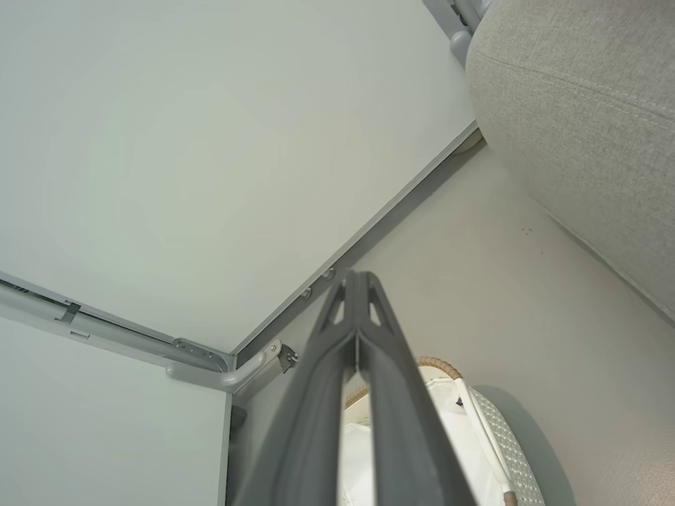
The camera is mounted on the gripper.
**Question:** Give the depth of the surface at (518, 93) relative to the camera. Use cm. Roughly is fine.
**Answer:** About 30 centimetres.

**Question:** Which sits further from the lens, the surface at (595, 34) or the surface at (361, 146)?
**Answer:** The surface at (361, 146).

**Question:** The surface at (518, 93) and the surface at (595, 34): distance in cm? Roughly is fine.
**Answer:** About 8 centimetres.

